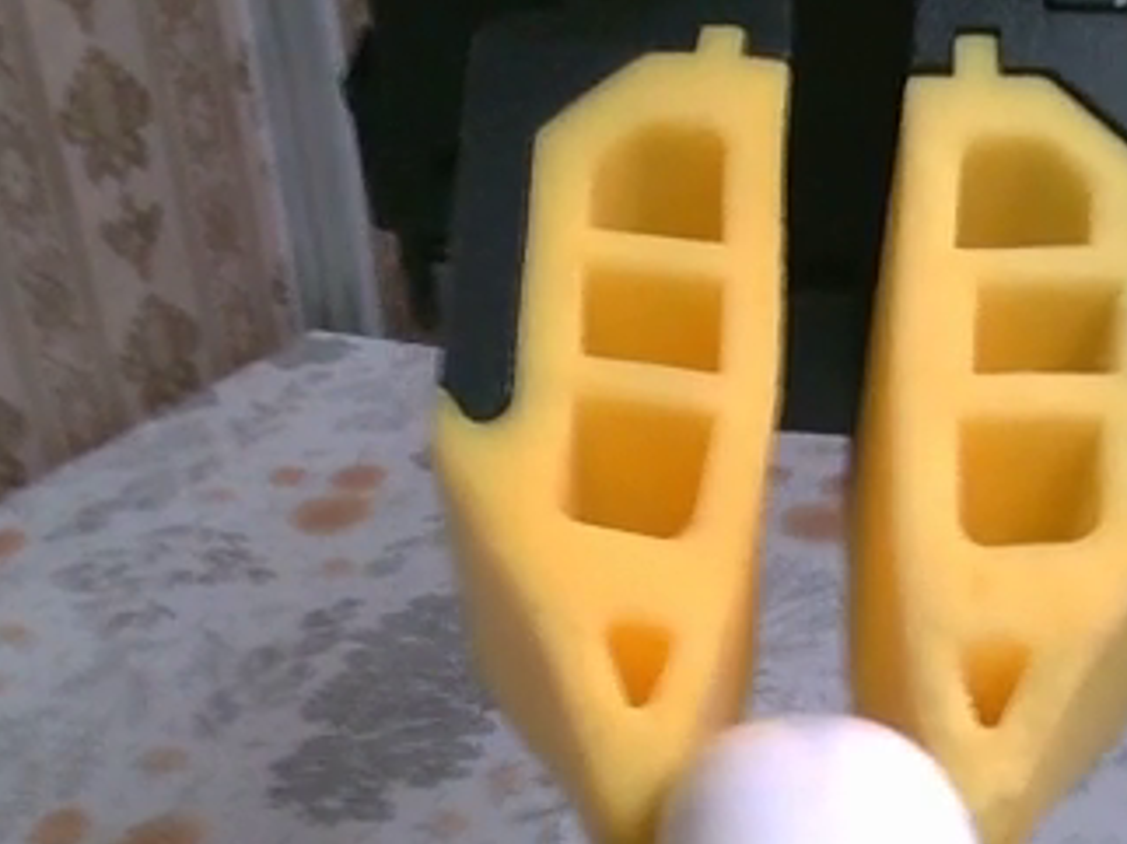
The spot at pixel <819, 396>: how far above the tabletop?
about 24.0 cm

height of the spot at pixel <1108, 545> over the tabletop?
about 25.7 cm

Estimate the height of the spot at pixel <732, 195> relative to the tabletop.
about 27.7 cm

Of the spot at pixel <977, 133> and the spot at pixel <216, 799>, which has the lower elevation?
the spot at pixel <216, 799>

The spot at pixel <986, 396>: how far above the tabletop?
about 26.5 cm

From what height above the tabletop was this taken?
about 30.5 cm

